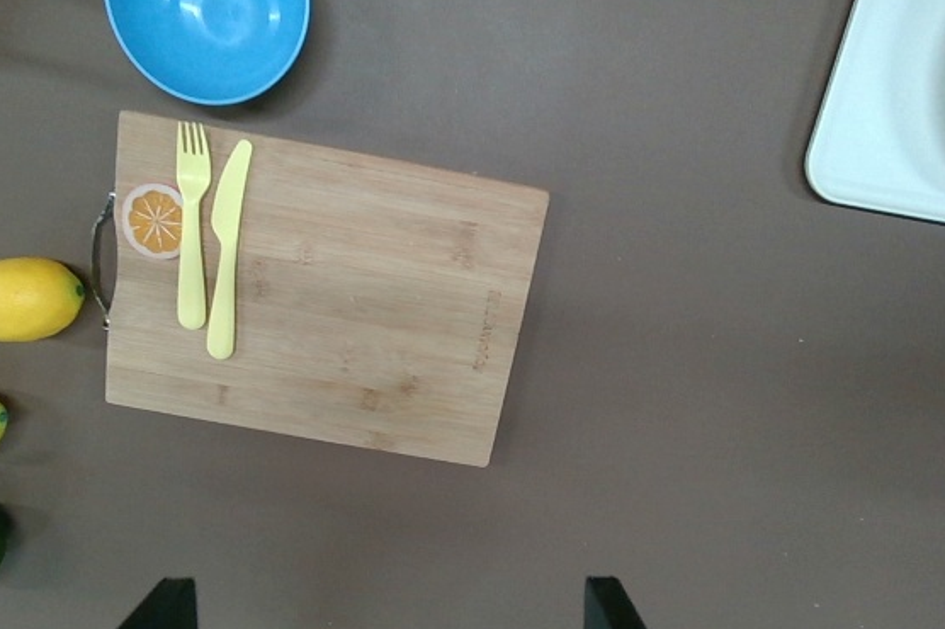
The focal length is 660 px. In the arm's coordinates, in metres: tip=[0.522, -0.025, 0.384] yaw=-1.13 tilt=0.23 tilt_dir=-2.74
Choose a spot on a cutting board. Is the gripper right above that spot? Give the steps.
Cutting board: pixel (384, 274)
Spot straight below the gripper: (423, 273)
Error right in the picture ≈ -0.029 m
Error up in the picture ≈ -0.002 m
Picture right, in the arm's axes = (cos(yaw), sin(yaw)) = (cos(-1.13), sin(-1.13)) = (0.427, -0.904)
Picture up, in the arm's axes = (-sin(yaw), cos(yaw)) = (0.904, 0.427)
Move = error right * picture right + error up * picture up = -0.029 * (0.427, -0.904) + (-0.002) * (0.904, 0.427) = (-0.014, 0.025) m
Goal = tip + move = (0.522, -0.025) + (-0.014, 0.025) = (0.508, 0.000) m
Distance to move = sqrt((-0.014)^2 + 0.025^2) = 0.029 m
Lined up (within 0.02 m)? 0.029 >= 0.02, so no
